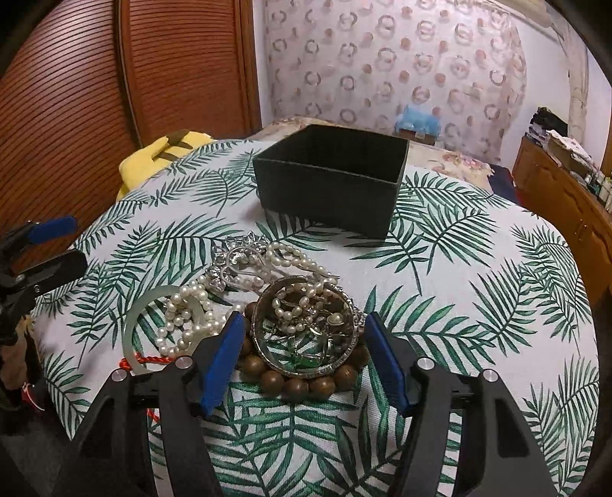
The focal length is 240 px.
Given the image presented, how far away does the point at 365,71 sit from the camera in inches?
56.94

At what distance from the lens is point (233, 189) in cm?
26.8

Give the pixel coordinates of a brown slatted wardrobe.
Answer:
(114, 77)

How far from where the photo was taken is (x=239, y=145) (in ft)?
1.227

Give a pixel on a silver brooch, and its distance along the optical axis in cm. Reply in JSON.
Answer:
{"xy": [237, 256], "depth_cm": 17.8}

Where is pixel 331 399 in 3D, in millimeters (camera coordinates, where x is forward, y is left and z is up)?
(113, -14, -78)

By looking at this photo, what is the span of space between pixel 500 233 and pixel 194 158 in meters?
0.475

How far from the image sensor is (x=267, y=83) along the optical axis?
70.73 inches

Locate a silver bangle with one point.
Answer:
[306, 328]

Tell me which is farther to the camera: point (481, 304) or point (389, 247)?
point (389, 247)

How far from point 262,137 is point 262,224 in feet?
3.466

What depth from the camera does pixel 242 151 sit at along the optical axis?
13.98 inches

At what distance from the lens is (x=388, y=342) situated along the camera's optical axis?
8.6 centimetres

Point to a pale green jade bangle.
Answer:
(134, 332)

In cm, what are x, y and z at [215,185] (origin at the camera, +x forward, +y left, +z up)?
(27.9, 11.5, 9.3)

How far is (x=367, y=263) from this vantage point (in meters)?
0.178

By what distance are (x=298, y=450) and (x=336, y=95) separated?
2.226m

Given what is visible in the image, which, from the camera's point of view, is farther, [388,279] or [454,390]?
[388,279]

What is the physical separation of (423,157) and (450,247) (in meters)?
1.064

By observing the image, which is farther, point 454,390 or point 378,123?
point 378,123

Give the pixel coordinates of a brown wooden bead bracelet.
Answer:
[298, 386]

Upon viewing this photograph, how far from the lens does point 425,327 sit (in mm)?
138
